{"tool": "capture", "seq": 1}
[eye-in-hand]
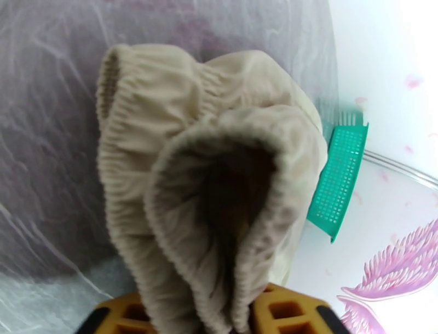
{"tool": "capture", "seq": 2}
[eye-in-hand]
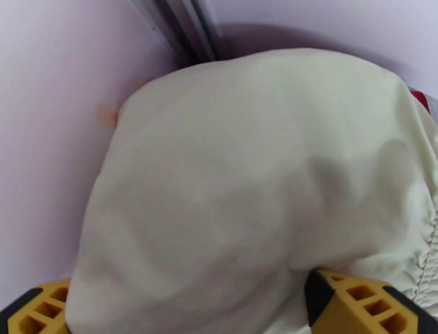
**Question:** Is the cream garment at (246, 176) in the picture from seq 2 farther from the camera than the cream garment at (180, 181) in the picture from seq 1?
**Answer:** Yes.

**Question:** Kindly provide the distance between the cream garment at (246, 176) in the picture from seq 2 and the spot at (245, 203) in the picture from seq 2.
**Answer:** 1.0 centimeters.

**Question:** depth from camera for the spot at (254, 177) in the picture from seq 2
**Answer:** 8.5 centimeters.

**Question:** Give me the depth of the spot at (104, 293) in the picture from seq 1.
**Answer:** 9.9 centimeters.

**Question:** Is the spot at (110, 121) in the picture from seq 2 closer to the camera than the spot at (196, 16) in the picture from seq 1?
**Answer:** No.

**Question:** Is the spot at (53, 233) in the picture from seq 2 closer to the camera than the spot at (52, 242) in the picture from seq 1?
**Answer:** No.

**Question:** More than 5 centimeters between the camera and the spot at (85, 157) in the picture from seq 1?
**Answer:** Yes.

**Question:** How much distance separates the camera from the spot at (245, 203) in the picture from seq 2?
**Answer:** 8.3 centimeters.

